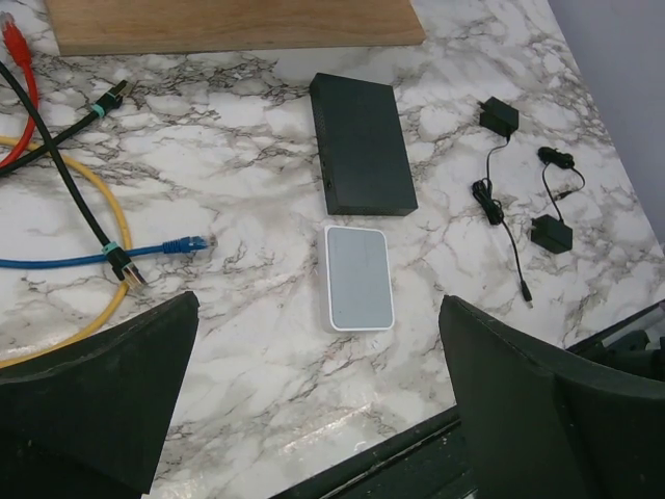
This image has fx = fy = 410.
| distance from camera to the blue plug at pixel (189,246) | 334 millimeters |
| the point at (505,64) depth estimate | 640 millimeters |
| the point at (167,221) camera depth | 359 millimeters |
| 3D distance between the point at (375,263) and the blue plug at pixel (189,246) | 178 millimeters |
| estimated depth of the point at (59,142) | 334 millimeters |
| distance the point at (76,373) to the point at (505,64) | 722 millimeters |
